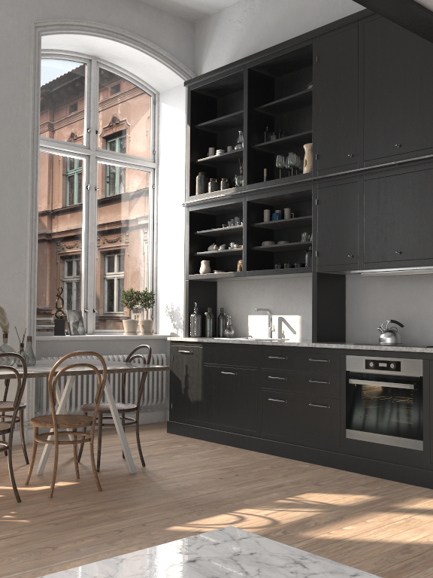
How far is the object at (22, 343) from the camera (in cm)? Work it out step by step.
Edge pixels: (24, 330), (27, 365)
True span ≈ 25.4 cm
Span in pixels = √((27 − 24)² + (365 − 330)²) = 35 px
Focal length ≈ 670 px
Depth = focal length × true span / span in pixels = 670 × 25.4 / 35 = 486.2 cm
